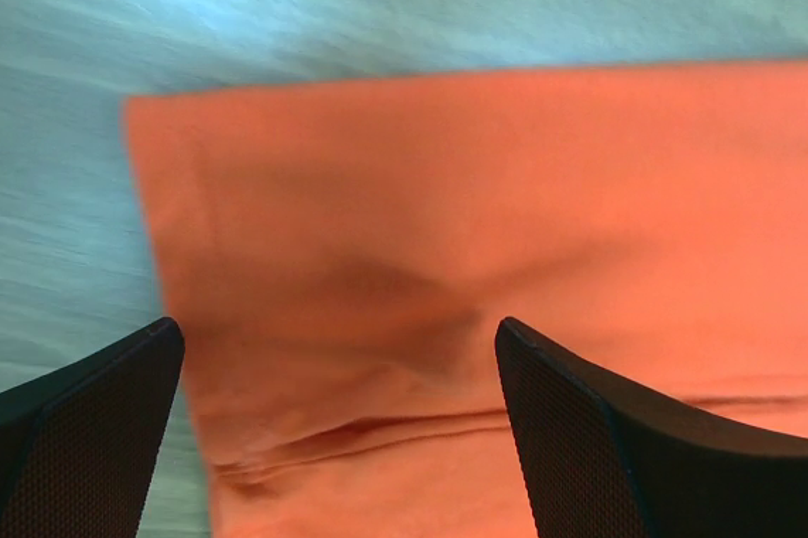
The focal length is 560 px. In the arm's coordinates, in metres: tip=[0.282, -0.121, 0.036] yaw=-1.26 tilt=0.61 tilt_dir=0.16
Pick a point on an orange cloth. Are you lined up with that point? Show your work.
Orange cloth: at (350, 231)
Spot straight below the gripper: (331, 311)
Error right in the picture ≈ 0.005 m
Error up in the picture ≈ 0.023 m
Picture right, in the arm's axes = (cos(yaw), sin(yaw)) = (cos(-1.26), sin(-1.26)) = (0.306, -0.952)
Picture up, in the arm's axes = (-sin(yaw), cos(yaw)) = (0.952, 0.306)
Move = error right × picture right + error up × picture up = 0.005 × (0.306, -0.952) + 0.023 × (0.952, 0.306) = (0.023, 0.002) m
New position = tip + move = (0.282, -0.121) + (0.023, 0.002) = (0.305, -0.119) m
Distance to move = √(0.023² + 0.002²) = 0.023 m
Lined up (within 0.02 m)? 0.023 ≥ 0.02, so no
